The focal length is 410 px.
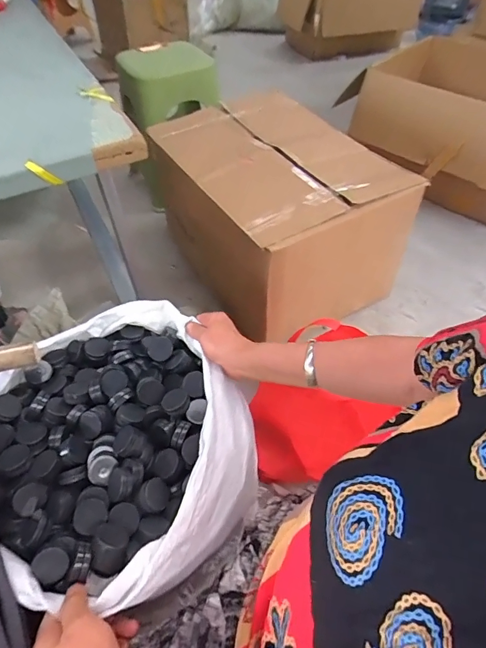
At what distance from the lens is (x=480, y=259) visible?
136.6 centimetres

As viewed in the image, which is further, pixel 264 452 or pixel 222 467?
pixel 264 452

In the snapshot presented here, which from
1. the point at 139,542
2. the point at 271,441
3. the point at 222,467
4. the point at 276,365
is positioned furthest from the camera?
the point at 271,441

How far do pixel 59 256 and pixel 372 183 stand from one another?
3.217 ft

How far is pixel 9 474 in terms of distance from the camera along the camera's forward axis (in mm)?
444

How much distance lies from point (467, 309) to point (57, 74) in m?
1.184

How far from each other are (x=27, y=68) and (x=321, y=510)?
74.4 centimetres

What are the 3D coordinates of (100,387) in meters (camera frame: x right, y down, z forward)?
(-0.181, 0.080, 0.516)

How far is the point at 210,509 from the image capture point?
440mm

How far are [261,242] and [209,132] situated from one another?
499 mm

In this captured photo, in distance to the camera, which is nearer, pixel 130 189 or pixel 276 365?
pixel 276 365

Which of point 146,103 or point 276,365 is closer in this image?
point 276,365

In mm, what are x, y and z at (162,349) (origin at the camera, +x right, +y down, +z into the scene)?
(-114, 34, 571)

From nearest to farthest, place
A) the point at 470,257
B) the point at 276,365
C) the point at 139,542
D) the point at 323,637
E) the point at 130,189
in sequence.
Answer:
1. the point at 323,637
2. the point at 139,542
3. the point at 276,365
4. the point at 470,257
5. the point at 130,189

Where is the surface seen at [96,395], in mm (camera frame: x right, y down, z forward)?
(-185, 90, 514)

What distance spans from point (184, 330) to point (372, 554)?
387mm

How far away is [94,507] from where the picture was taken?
0.429m

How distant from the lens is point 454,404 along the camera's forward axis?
28.4cm

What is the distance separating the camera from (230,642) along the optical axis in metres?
0.393

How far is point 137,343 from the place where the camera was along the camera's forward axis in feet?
1.938

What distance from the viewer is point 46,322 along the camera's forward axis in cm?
82.6

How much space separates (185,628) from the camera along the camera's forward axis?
40.1 cm

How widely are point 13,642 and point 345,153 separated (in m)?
1.088
